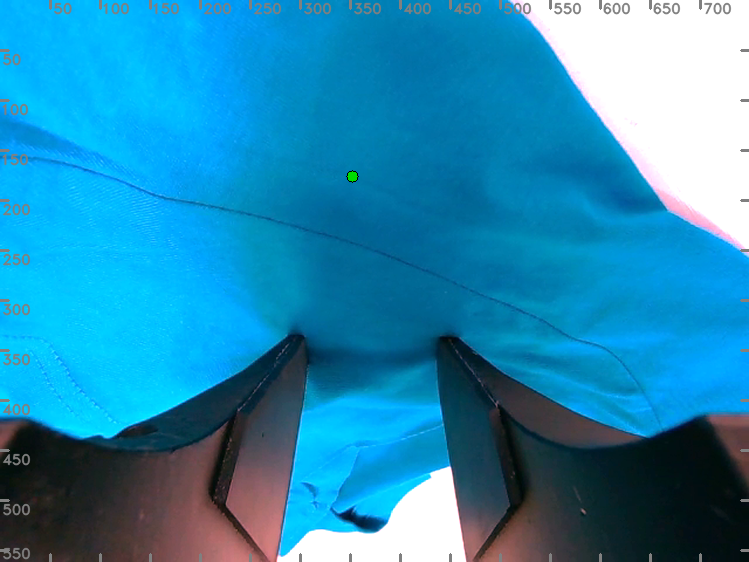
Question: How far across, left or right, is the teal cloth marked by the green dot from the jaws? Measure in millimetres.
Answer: left 4

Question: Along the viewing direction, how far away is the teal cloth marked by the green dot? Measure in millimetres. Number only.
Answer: 106

